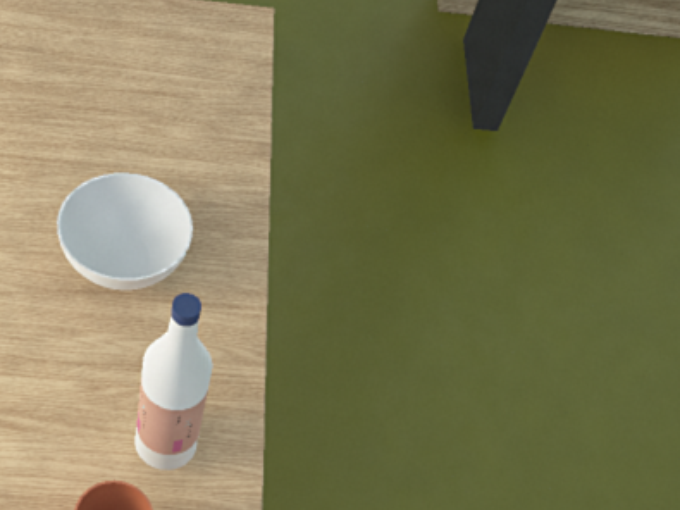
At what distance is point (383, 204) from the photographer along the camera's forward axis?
9.457 ft

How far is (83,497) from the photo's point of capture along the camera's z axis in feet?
4.047

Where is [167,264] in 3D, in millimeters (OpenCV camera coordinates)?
(-230, 12, 1513)

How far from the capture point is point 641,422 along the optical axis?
264.0cm

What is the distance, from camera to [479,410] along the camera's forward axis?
2573 mm

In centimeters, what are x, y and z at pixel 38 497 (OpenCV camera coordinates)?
(-35.3, 28.5, 130.1)

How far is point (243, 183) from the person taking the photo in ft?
5.413

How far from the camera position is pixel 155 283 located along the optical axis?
4.973 feet

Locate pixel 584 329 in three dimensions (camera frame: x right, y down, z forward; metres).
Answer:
(0.568, 0.178, 2.767)

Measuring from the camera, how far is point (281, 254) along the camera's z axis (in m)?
2.728

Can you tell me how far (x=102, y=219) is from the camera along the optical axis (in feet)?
5.061

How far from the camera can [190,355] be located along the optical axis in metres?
1.191
